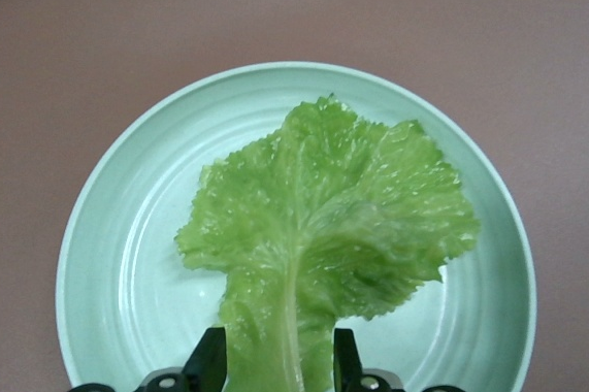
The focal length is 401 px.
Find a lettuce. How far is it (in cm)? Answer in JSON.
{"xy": [323, 252], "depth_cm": 17.3}
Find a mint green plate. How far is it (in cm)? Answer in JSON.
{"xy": [116, 272], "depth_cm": 17.2}
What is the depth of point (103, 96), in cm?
21.8
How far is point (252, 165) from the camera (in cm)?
19.9
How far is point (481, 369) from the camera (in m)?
0.167
